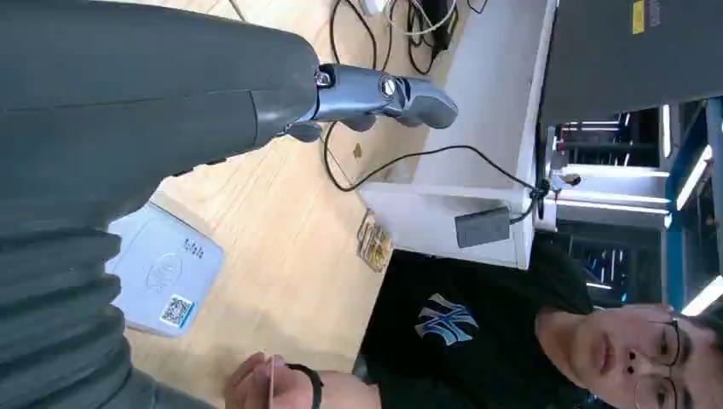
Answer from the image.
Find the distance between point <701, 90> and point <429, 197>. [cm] 33.2cm
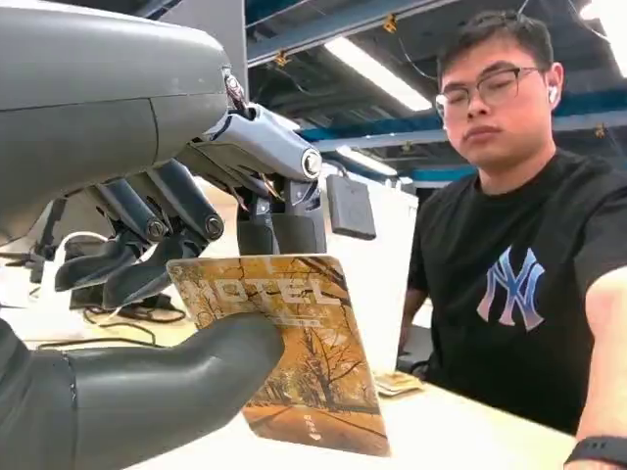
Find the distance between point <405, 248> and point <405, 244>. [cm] 0.6cm
